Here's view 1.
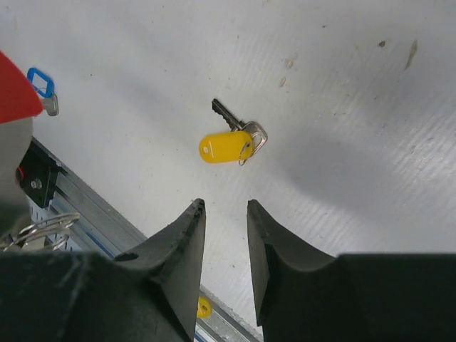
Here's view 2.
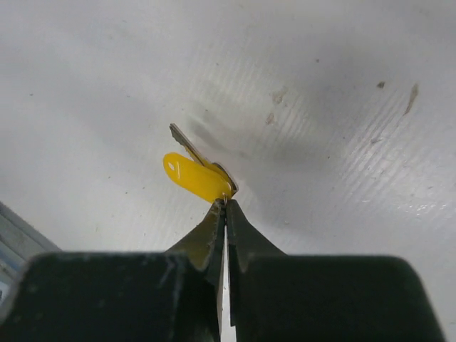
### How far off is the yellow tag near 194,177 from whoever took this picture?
0.160 metres.

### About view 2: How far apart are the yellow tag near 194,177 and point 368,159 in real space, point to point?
0.098 metres.

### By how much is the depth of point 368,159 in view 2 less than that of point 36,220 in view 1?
0.231 metres.

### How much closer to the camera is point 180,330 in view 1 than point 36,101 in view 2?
0.142 metres.

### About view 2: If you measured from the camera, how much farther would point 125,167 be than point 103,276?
0.173 metres.

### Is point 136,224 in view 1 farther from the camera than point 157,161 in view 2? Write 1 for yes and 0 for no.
1

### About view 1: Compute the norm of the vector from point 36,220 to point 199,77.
0.330 metres.

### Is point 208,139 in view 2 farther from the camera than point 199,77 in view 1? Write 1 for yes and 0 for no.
0

